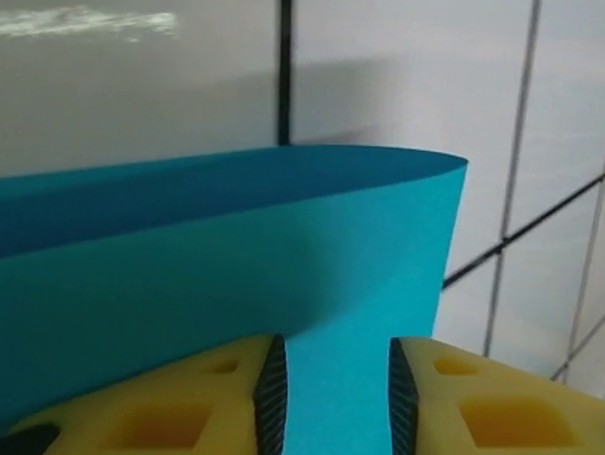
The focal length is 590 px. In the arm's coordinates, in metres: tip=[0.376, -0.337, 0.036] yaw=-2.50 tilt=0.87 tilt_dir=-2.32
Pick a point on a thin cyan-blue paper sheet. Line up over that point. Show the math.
Thin cyan-blue paper sheet: pixel (69, 282)
Going straight down, the gripper lands at: (306, 345)
Error right in the picture ≈ -0.034 m
Error up in the picture ≈ 0.025 m
Picture right, in the arm's axes = (cos(yaw), sin(yaw)) = (cos(-2.50), sin(-2.50)) = (-0.801, -0.598)
Picture up, in the arm's axes = (-sin(yaw), cos(yaw)) = (0.598, -0.801)
Move = error right * picture right + error up * picture up = -0.034 * (-0.801, -0.598) + 0.025 * (0.598, -0.801) = (0.042, 0.000) m
New position = tip + move = (0.376, -0.337) + (0.042, 0.000) = (0.418, -0.337) m
Length of the move = sqrt(0.042^2 + 0.000^2) = 0.042 m
Lined up before moving (within 0.02 m)? 0.042 >= 0.02, so no
